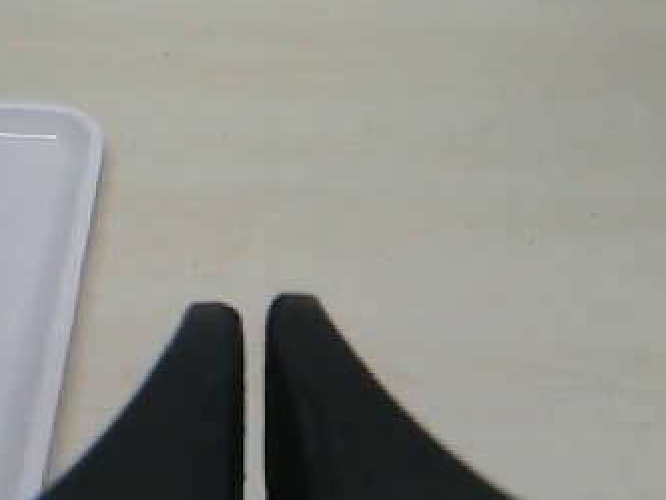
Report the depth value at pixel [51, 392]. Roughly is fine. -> Pixel [51, 392] sits about 33 centimeters away.
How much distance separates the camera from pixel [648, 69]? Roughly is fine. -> Close to 56 centimeters.
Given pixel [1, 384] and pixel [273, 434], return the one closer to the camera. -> Pixel [273, 434] sits closer.
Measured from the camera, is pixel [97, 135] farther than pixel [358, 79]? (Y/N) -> N.
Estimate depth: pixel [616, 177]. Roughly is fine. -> Its depth is about 48 centimeters.
